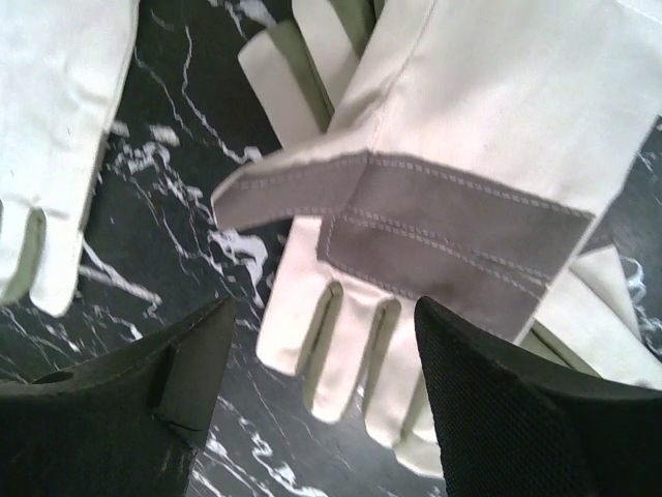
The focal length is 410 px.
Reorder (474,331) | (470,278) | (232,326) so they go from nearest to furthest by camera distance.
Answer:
(474,331) < (232,326) < (470,278)

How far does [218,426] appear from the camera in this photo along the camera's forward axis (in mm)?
326

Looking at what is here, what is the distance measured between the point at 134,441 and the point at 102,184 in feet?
0.762

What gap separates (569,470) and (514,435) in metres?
0.012

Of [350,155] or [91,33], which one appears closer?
[350,155]

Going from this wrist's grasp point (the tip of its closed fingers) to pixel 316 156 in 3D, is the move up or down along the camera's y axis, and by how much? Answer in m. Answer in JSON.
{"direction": "up", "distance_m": 0.062}

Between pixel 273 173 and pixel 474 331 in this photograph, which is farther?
pixel 273 173

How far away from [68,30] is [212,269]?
0.509ft

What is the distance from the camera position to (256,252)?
0.256 meters

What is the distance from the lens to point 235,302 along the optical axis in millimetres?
274

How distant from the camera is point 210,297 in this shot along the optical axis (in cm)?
27.8

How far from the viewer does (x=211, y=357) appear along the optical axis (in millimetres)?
119

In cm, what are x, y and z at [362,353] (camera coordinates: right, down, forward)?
(1.8, 5.8, 23.3)

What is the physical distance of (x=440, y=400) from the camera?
118 mm

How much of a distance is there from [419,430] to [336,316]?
0.269 feet

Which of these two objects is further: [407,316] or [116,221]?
[116,221]

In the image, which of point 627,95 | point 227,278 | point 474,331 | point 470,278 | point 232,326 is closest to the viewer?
point 474,331

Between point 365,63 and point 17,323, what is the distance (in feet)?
1.131

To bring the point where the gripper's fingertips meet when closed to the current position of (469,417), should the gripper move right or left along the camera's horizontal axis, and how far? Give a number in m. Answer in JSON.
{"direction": "right", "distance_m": 0.034}

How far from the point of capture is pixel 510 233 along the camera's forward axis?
19.6 centimetres

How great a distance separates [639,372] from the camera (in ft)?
0.711

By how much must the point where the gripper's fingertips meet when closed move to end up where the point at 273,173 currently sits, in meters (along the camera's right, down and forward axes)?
(-0.023, -0.054, 0.026)

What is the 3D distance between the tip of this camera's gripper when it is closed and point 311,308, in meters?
0.091

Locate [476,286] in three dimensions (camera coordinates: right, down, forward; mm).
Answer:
(75, 17, 210)

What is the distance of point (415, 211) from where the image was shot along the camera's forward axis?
207 millimetres

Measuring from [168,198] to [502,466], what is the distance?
236mm

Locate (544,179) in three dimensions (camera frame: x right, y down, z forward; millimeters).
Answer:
(97, -33, 183)
